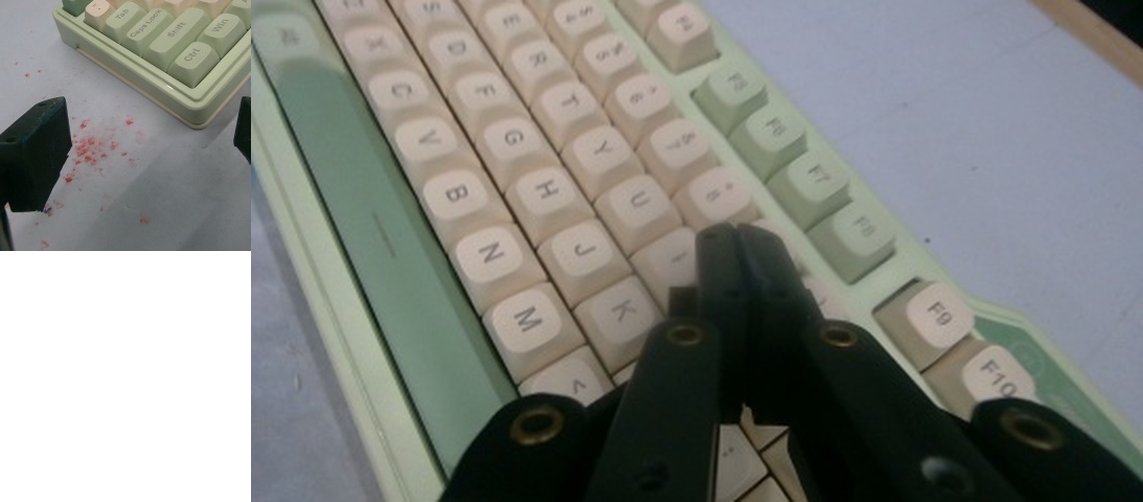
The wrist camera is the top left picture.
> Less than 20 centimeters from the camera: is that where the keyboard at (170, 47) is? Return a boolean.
True
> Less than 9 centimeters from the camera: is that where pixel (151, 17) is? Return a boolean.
False
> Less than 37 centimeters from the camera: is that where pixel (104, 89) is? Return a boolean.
True
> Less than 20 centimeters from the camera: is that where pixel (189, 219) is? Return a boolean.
True
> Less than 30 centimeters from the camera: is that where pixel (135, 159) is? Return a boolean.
True
